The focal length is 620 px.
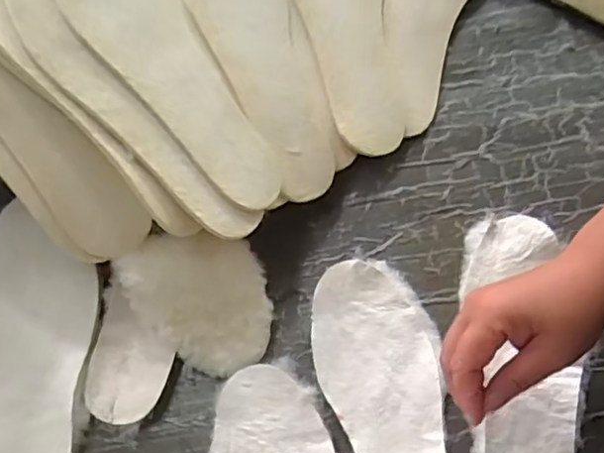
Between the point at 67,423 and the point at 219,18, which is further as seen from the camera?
the point at 219,18

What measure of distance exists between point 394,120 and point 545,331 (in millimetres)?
270

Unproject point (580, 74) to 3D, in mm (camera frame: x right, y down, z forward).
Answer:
(259, -137, 586)

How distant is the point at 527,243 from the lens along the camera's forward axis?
20.18 inches

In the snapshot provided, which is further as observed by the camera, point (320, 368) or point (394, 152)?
point (394, 152)

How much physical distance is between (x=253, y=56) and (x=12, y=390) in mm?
343

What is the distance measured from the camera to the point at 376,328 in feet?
1.655

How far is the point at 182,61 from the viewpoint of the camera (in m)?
0.501

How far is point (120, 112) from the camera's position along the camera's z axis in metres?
0.464

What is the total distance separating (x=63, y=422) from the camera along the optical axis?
49.6 centimetres

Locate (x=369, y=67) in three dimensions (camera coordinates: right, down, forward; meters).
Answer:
(0.063, -0.142, 0.585)

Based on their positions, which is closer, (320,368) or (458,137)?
(320,368)

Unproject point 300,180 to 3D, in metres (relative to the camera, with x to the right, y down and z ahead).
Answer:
(0.000, -0.036, 0.535)

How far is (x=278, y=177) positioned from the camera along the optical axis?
51.7cm

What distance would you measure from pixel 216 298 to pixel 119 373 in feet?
0.334

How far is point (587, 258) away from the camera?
0.376 m

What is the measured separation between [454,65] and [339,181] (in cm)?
16.4

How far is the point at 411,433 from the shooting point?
1.538 feet

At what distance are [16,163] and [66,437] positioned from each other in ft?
0.719

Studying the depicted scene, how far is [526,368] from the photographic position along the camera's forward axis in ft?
1.209

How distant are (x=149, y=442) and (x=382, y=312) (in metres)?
0.221
